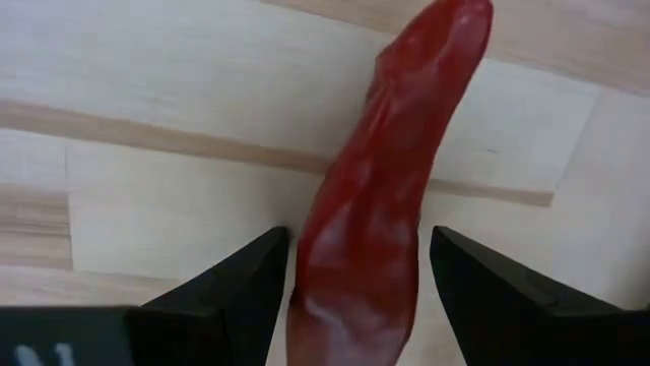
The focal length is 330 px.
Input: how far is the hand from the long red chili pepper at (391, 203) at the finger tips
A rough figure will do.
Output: About 1 inch from the long red chili pepper at (391, 203).
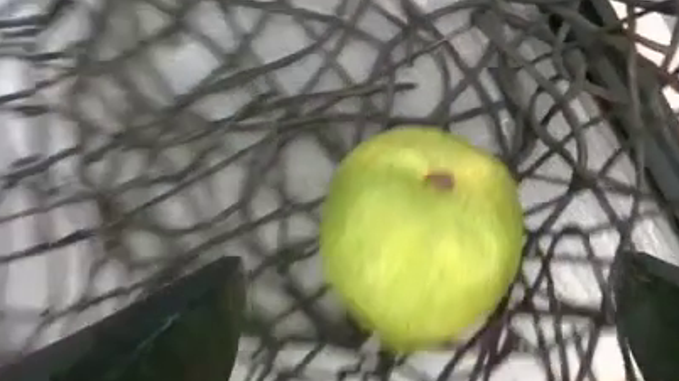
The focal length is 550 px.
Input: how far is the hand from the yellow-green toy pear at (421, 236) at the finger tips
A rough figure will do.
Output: About 3 inches from the yellow-green toy pear at (421, 236).
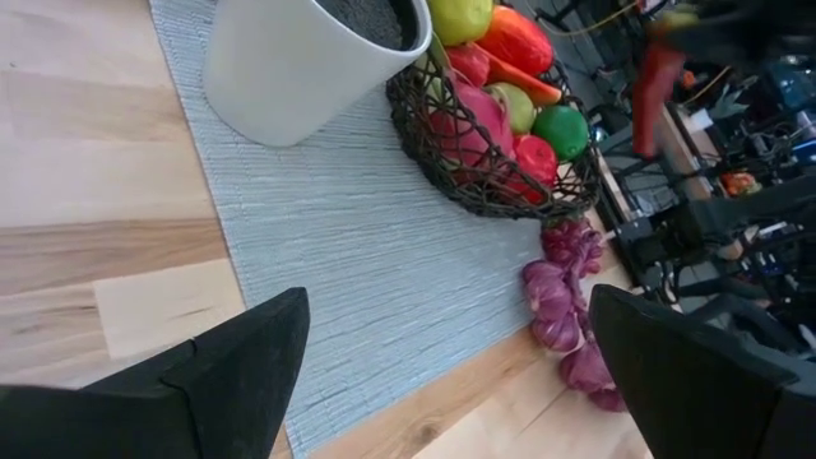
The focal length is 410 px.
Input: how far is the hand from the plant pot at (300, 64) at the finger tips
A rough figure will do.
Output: About 8 inches from the plant pot at (300, 64).
